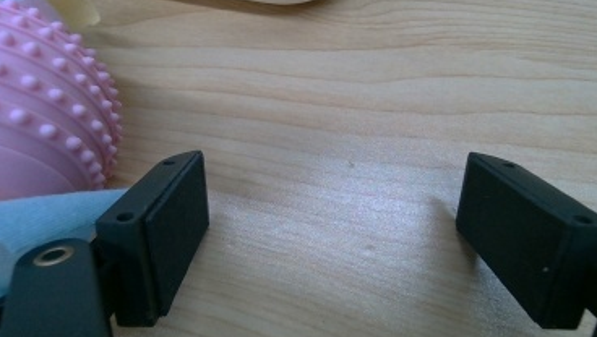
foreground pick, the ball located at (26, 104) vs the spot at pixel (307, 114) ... the ball located at (26, 104)
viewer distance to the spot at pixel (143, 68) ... 13 cm
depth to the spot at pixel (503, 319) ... 9 cm
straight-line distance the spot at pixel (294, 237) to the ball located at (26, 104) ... 7 cm
